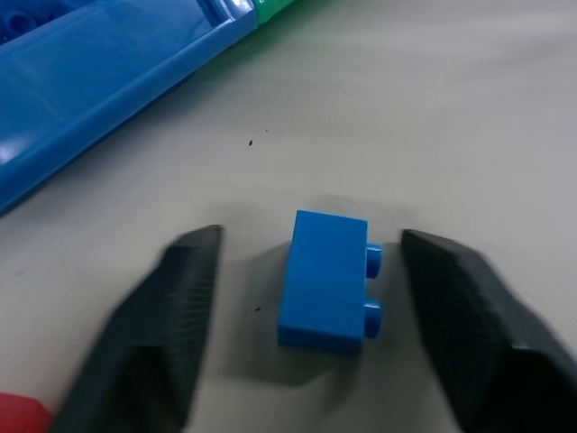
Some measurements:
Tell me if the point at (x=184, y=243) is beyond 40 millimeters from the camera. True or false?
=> True.
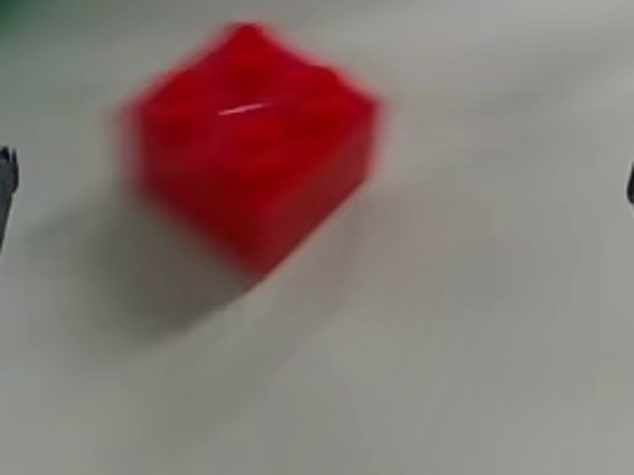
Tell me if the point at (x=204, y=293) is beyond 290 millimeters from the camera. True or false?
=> False.
